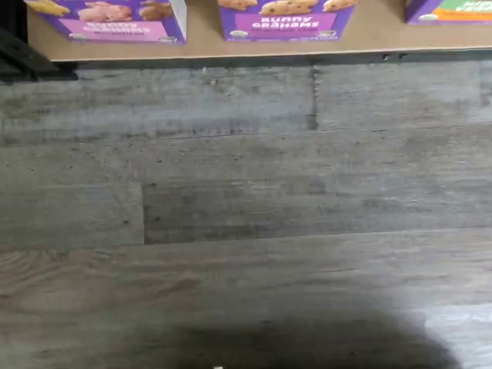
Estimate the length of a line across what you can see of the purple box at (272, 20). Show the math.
Real span ≈ 13.5 cm
Endpoints: (221, 20), (347, 20)
Span in pixels = 347 - 221 = 126 px
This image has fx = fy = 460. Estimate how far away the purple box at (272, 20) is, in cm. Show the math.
Distance = focal length * real span / span in pixels = 460 * 13.5 / 126 = 49.3 cm
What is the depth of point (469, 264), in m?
0.62
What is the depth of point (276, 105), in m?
0.63
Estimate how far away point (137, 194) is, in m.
0.62
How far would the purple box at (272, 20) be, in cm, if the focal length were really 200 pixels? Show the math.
Distance = focal length * real span / span in pixels = 200 * 13.5 / 126 = 21.4 cm
